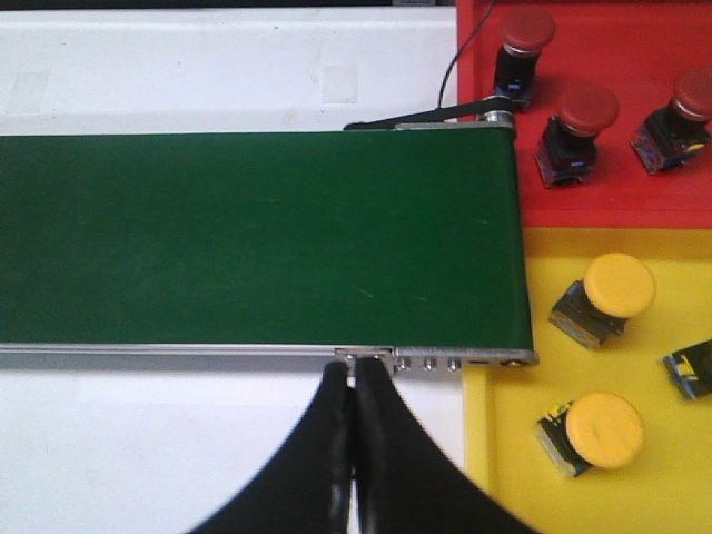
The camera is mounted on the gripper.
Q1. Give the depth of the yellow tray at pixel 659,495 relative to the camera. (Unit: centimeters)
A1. Estimated at 33.0 centimeters.

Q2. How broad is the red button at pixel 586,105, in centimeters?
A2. Around 3.5 centimeters, I'd say.

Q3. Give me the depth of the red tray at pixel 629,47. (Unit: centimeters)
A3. Its depth is about 46.4 centimeters.

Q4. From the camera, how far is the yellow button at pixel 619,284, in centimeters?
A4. Maybe 30.5 centimeters.

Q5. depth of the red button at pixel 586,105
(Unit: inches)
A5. It's 13.9 inches away.

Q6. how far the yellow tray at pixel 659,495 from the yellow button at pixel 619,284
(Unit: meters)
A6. I'd say 0.135 meters.

